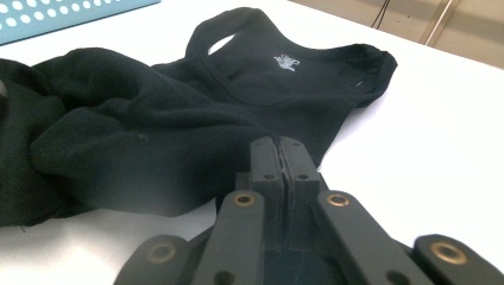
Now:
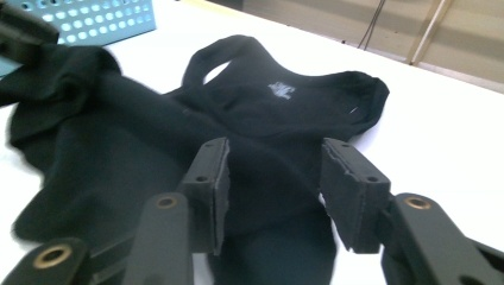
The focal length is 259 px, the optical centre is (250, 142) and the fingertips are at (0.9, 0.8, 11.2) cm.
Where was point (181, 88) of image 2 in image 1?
[185, 57]
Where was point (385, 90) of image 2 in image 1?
[393, 63]
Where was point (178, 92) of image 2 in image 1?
[182, 60]
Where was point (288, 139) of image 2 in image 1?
[291, 108]
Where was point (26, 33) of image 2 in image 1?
out of view
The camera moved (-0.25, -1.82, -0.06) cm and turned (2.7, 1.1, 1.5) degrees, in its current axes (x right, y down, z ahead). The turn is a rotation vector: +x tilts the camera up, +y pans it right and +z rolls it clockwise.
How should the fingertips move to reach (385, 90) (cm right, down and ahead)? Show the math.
In image 1: (393, 63)
Lens distortion: small
Without the rotation = (393, 63) rotated by (-2.7, -1.1, -1.5) degrees = (383, 73)
Parallax in y = 73 - 90 = -17 px
Pixels from centre = 73 - 142 = -69 px
Depth = (focal length * move down - pixels from centre * move ahead) / parallax = (259 * (-1.82) - (-69) * (-0.06)) / (-17) = (-471.38 - 4.14) / (-17) = -475.52 / (-17) = 28.0 cm
Right of the camera: about 14.8 cm
Down from the camera: about -5.6 cm
From the fingertips = (right, down, depth) - fingertips = (14.8, -5.6, 28.0) - (0.9, 0.8, 11.2) = (13.9, -6.4, 16.8) cm
Between the fingers? no
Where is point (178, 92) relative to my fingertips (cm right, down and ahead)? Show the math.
In image 1: (182, 60)
Lens distortion: small
Without the rotation = (182, 60) rotated by (-2.7, -1.1, -1.5) degrees = (176, 75)
Parallax in y = 75 - 92 = -17 px
Pixels from centre = 75 - 142 = -67 px
Depth = (focal length * move down - pixels from centre * move ahead) / parallax = (259 * (-1.82) - (-67) * (-0.06)) / (-17) = (-471.38 - 4.02) / (-17) = -475.4 / (-17) = 28.0 cm
Right of the camera = (x - centre x) * depth / focal length = (178 - 250) * 28.0 / 259 = -7.8 cm
Down from the camera = (y - centre y) * depth / focal length = (92 - 142) * 28.0 / 259 = -5.4 cm
From the fingertips = (right, down, depth) - fingertips = (-7.8, -5.4, 28.0) - (0.9, 0.8, 11.2) = (-8.7, -6.2, 16.8) cm
Between the fingers? no
